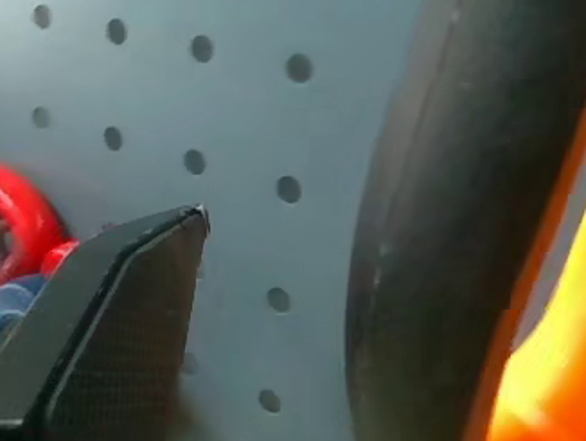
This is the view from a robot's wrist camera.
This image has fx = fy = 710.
deeper object, the spot at pixel (15, 159) vs the spot at pixel (439, 420) = the spot at pixel (15, 159)
farther object (the spot at pixel (207, 146) | the spot at pixel (385, 373)) = the spot at pixel (207, 146)
estimated depth of the spot at pixel (349, 78) = 13 centimetres
